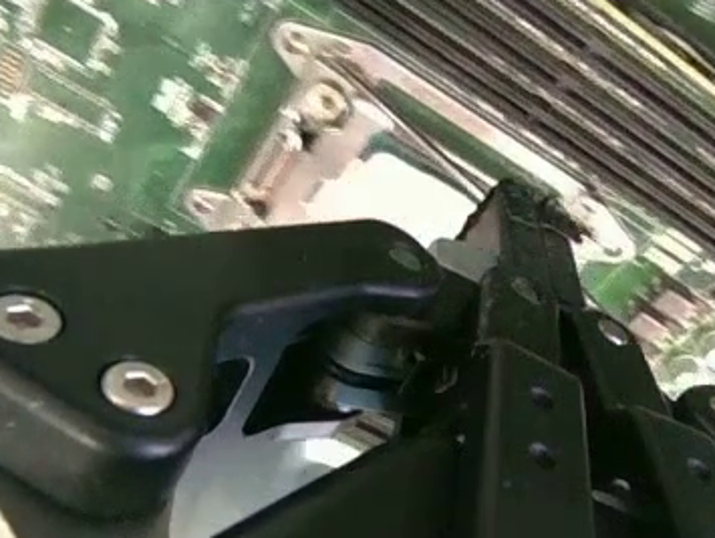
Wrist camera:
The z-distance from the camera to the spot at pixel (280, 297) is 9.3 cm.
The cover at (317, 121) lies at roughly 19.2 cm from the camera.
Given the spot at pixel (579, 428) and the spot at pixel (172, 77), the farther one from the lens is the spot at pixel (172, 77).
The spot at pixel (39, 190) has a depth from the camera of 22.9 cm.
